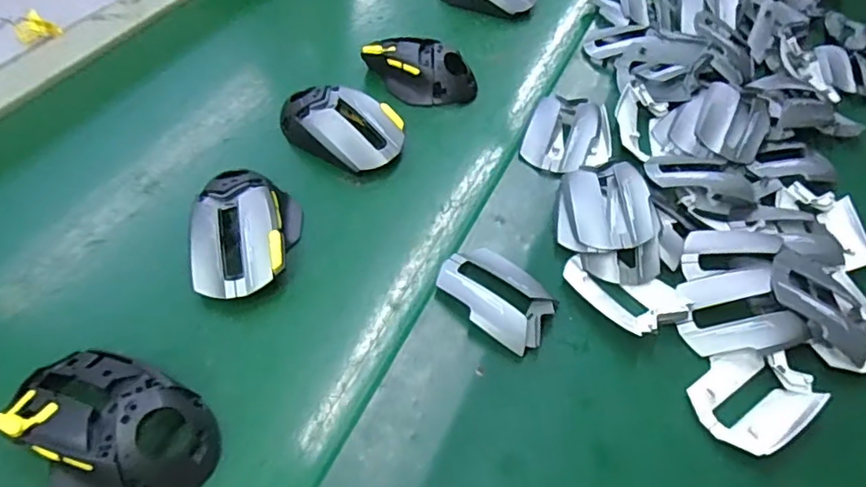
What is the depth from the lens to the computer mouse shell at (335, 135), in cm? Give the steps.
Edges: (286, 99), (400, 153)
Actual size across the view ≈ 10.5 cm
Apparent size = √((400 - 286)² + (153 - 99)²) = 126 px
Focal length ≈ 580 px
Depth = focal length × actual size / apparent size = 580 × 10.5 / 126 = 48.3 cm
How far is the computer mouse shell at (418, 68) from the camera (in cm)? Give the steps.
Edges: (368, 68), (471, 69)
Actual size across the view ≈ 9.6 cm
Apparent size = √((471 - 368)² + (69 - 68)²) = 103 px
Depth = focal length × actual size / apparent size = 580 × 9.6 / 103 = 54.1 cm
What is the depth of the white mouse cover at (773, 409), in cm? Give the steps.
Edges: (710, 357), (792, 439)
Actual size across the view ≈ 7.1 cm
Apparent size = √((792 - 710)² + (439 - 357)²) = 116 px
Depth = focal length × actual size / apparent size = 580 × 7.1 / 116 = 35.5 cm
